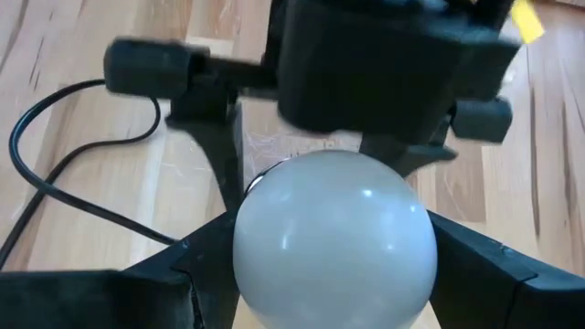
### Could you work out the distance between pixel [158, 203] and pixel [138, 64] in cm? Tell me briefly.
Measured point to point, pixel [158, 203] and pixel [138, 64] are 12.6 centimetres apart.

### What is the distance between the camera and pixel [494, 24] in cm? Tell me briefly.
From the lens, pixel [494, 24] is about 7.4 centimetres away.

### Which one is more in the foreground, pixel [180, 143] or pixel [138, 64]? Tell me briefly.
Of pixel [180, 143] and pixel [138, 64], the one in front from the camera's view is pixel [138, 64].

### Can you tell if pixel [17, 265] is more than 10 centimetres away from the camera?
yes

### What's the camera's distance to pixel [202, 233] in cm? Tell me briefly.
The z-distance from the camera to pixel [202, 233] is 8.0 centimetres.

